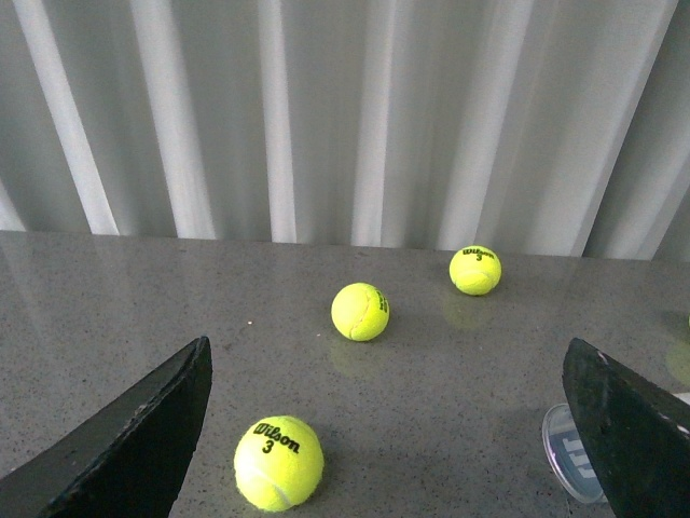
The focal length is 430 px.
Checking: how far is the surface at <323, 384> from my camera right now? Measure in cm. roughly 44.9 centimeters
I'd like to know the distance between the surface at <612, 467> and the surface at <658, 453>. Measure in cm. roughly 1.3 centimeters
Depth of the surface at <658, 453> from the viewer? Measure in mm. roughly 73 millimeters
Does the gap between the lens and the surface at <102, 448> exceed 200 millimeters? nope
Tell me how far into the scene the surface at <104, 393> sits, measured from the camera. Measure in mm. roughly 423 millimeters
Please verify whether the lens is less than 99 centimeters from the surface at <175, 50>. yep
